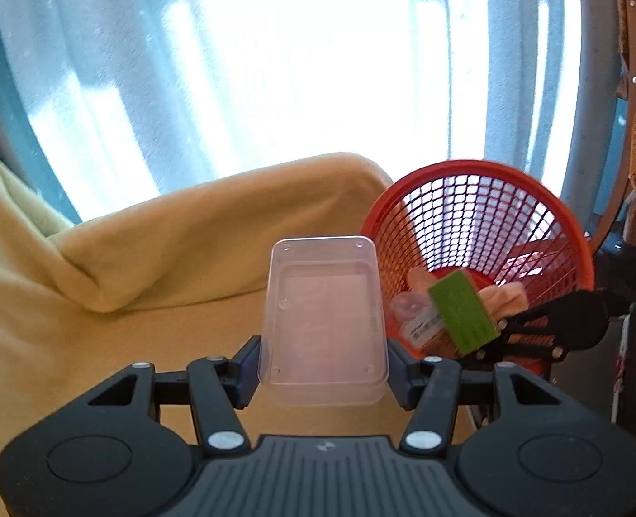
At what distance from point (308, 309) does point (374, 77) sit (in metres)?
0.531

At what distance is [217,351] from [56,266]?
11.73 inches

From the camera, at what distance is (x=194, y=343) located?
1.473 ft

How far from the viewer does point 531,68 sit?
1.696ft

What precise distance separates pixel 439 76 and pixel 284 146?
1.049ft

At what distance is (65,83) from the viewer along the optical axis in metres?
0.381

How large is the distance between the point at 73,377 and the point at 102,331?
0.104 metres

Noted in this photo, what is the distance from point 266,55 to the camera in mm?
501

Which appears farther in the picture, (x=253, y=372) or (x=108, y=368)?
(x=108, y=368)

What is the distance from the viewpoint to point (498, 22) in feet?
1.482

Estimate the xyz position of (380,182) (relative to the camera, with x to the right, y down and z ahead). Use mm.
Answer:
(84, -103, 450)

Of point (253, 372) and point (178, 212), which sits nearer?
point (253, 372)

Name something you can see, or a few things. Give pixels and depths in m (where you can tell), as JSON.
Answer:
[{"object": "red mesh basket", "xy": [478, 227]}, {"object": "yellow blanket", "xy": [86, 291], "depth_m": 0.470}, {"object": "clear plastic box", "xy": [322, 317]}]

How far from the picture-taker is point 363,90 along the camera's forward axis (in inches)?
21.69

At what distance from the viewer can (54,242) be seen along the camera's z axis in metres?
0.430

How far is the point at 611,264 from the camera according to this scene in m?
0.899

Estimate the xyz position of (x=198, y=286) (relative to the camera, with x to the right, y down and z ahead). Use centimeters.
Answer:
(-18.3, 4.2, 50.1)

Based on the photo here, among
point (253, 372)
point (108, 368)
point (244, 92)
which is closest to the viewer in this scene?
point (253, 372)
